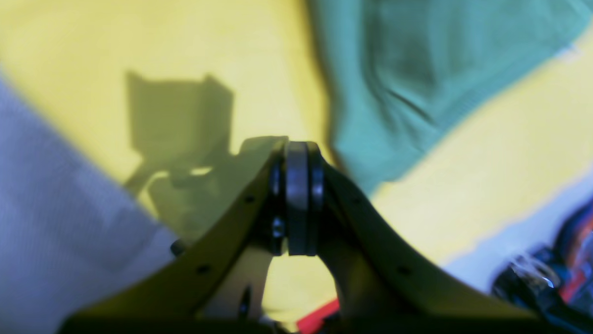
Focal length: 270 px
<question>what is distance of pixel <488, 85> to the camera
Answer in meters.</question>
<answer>Maybe 0.167 m.</answer>
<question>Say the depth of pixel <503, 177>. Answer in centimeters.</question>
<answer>Pixel <503, 177> sits about 23.2 cm away.</answer>
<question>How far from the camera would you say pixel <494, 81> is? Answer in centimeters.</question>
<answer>Pixel <494, 81> sits about 16.7 cm away.</answer>
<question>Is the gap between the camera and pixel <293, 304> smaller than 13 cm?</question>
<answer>no</answer>
